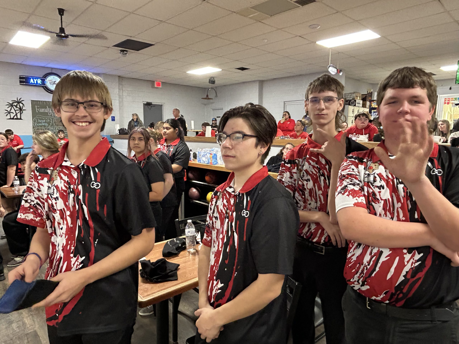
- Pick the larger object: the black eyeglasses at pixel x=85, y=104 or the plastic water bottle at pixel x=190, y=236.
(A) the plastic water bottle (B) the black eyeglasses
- A
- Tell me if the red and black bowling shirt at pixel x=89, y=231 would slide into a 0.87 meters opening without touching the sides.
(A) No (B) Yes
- B
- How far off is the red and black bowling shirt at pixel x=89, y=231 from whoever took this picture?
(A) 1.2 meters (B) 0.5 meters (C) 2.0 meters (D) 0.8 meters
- A
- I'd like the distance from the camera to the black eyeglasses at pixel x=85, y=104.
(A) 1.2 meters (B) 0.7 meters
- A
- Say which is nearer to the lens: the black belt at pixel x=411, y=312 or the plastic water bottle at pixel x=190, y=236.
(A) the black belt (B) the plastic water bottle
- A
